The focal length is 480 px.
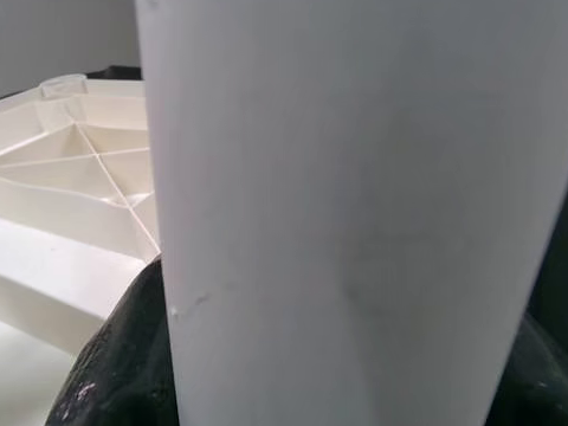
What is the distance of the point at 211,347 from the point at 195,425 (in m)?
0.01

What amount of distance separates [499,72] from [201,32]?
0.03m

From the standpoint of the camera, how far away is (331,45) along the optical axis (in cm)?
4.4

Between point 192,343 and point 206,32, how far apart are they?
0.03 metres

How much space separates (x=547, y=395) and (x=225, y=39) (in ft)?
0.18

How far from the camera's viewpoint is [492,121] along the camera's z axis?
0.159 ft

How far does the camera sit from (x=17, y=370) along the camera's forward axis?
0.673ft

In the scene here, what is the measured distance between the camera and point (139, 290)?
7.0cm

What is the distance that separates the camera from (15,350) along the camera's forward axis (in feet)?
0.71

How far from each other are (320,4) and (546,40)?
0.074 feet

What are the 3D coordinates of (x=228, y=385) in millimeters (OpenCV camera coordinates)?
(-6, 19, 54)

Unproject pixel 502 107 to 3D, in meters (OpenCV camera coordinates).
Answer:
(0.021, -0.010, 0.048)

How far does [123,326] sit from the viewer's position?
64 mm

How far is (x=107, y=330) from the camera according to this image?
65 mm

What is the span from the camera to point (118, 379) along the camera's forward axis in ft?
0.19

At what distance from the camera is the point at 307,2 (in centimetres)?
4.3

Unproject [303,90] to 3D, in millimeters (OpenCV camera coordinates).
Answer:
(2, -12, 46)
